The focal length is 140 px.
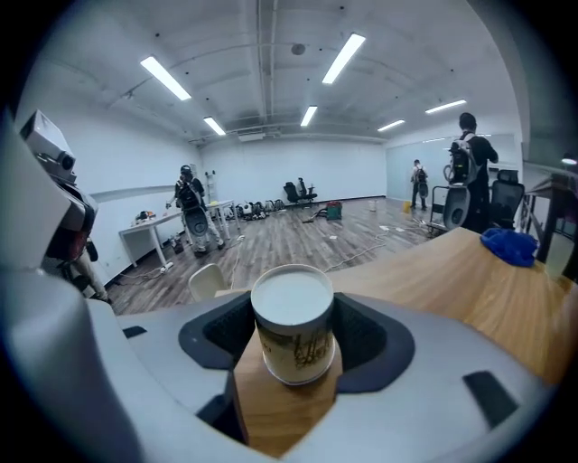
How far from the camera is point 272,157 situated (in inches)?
196.06

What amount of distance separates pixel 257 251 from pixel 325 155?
492.7 centimetres

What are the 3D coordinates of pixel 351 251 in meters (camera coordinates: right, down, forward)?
(0.803, 0.328, 1.727)

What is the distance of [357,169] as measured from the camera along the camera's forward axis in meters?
5.368

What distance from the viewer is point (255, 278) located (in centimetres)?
143.5

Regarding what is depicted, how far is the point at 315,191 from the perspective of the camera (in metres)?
5.514

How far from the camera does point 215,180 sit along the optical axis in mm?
4952

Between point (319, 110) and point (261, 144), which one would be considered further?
point (261, 144)

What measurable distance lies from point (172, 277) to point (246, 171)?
456.0 cm

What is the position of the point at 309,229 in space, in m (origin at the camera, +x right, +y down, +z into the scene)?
(0.358, 0.038, 2.776)

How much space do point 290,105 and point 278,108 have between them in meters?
0.389

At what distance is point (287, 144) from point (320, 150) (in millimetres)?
1342

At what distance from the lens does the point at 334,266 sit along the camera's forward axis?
4.856 feet

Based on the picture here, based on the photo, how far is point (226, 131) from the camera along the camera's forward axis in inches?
141.80

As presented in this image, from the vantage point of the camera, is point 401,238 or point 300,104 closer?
point 401,238

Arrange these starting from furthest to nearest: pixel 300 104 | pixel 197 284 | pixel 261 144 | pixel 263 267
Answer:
pixel 261 144 > pixel 300 104 > pixel 263 267 > pixel 197 284

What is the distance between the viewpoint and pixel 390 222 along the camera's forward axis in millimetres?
2589
